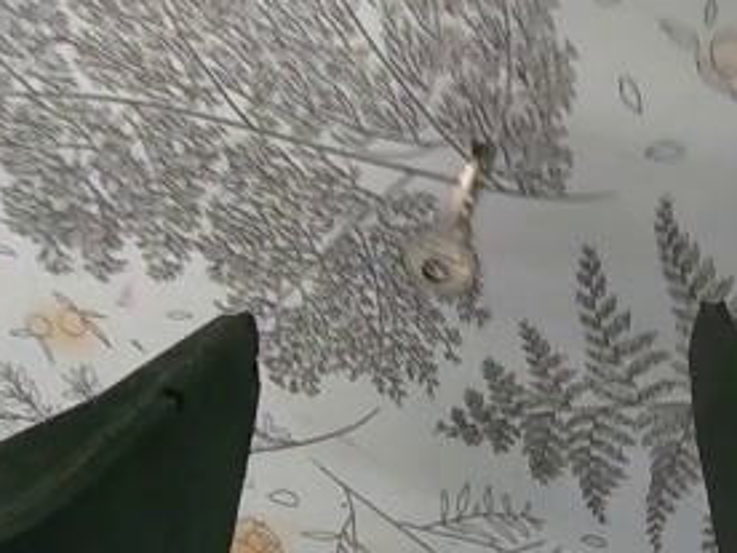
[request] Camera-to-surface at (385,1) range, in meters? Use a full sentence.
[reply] Relative to the camera, the surface at (385,1) sits at a depth of 0.196 meters.
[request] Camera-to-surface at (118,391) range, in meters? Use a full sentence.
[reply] Relative to the camera, the surface at (118,391) sits at a depth of 0.117 meters.
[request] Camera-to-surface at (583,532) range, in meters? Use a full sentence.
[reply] Relative to the camera, the surface at (583,532) sits at a depth of 0.226 meters.
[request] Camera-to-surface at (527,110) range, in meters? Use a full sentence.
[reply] Relative to the camera, the surface at (527,110) sits at a depth of 0.195 meters.
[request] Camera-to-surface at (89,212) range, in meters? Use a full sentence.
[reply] Relative to the camera, the surface at (89,212) sits at a depth of 0.236 meters.
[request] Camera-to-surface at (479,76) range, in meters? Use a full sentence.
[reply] Relative to the camera, the surface at (479,76) sits at a depth of 0.195 meters.
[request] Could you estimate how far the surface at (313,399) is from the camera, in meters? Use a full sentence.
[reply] From the viewpoint of this photo, the surface at (313,399) is 0.236 meters away.
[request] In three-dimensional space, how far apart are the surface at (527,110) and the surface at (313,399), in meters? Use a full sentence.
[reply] A string stretched from the surface at (527,110) to the surface at (313,399) would measure 0.082 meters.
